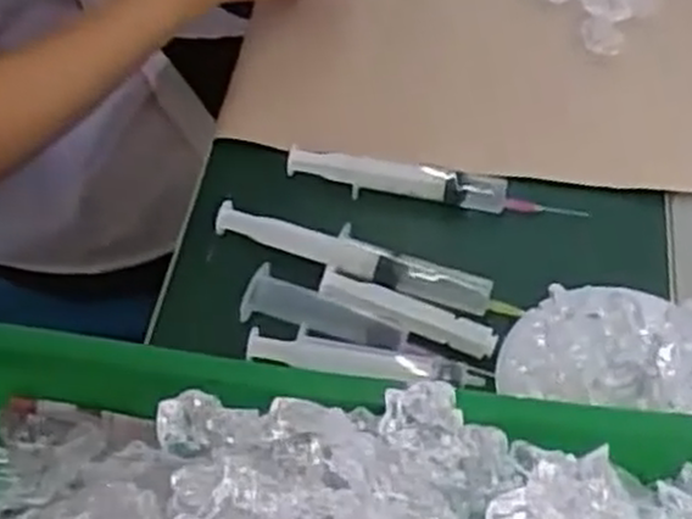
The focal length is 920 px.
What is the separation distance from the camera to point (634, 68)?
2.143 feet

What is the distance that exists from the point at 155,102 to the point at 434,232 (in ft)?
0.995

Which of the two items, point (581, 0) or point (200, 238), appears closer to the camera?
point (200, 238)

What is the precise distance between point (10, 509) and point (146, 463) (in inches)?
2.37

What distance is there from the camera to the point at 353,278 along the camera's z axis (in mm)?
538

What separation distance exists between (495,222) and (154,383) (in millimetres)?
261

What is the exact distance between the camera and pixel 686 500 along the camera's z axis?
0.368 metres

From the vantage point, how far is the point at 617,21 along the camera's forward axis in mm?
678

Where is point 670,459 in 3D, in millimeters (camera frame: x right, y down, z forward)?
(142, 87, 398)

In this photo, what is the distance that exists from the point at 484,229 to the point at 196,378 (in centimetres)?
24.8

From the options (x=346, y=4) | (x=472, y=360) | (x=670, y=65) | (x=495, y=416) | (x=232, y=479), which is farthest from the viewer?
(x=346, y=4)

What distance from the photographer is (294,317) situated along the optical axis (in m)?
0.524

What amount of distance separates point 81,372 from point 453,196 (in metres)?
0.260

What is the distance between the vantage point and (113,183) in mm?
758

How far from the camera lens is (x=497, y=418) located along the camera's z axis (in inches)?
15.69

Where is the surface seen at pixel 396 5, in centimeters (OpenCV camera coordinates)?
(4.0, -19.9, 71.7)

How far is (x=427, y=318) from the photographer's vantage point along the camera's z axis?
1.705 ft

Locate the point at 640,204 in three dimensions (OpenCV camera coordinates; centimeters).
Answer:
(19.0, -3.6, 58.8)

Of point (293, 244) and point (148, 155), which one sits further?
point (148, 155)

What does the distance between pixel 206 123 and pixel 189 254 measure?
0.240 meters

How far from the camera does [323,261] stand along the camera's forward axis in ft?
1.809

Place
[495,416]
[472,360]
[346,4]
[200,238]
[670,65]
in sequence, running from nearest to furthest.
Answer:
[495,416] < [472,360] < [200,238] < [670,65] < [346,4]

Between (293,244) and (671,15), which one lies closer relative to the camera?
(293,244)
